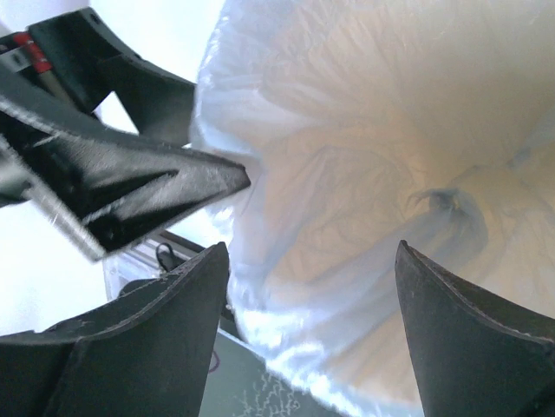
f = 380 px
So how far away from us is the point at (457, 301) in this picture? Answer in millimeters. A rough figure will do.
85 mm
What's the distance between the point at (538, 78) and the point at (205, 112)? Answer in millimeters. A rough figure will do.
308 mm
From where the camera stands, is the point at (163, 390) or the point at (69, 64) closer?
the point at (163, 390)
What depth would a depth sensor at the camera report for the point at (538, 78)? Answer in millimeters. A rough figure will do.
314 mm
